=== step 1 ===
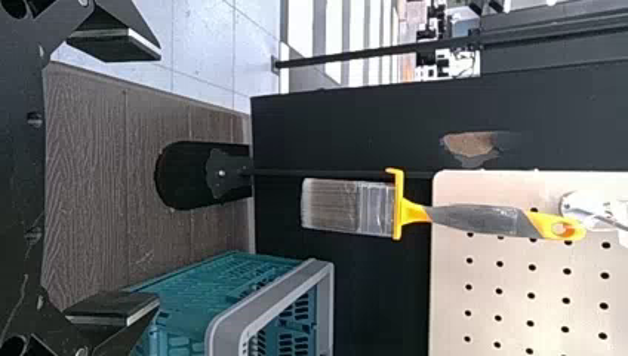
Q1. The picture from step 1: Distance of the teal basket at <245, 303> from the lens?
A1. 26.6cm

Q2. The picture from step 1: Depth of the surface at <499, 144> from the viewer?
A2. 36.4cm

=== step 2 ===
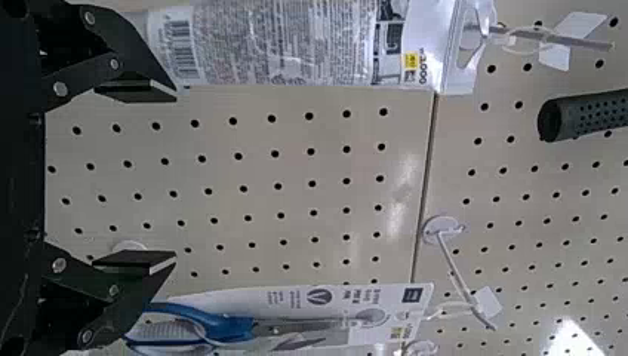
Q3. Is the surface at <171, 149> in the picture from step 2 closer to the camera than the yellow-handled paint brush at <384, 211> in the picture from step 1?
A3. yes

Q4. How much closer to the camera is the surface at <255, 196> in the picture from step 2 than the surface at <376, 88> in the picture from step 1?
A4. 14.5cm

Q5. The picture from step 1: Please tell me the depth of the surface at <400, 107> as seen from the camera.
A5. 40.8cm

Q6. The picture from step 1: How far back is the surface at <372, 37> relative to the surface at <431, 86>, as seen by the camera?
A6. 396.3cm

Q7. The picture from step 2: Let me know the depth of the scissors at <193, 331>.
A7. 21.8cm

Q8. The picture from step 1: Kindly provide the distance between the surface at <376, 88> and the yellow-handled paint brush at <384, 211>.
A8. 19.4cm

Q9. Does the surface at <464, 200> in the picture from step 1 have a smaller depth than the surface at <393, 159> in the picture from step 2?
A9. no

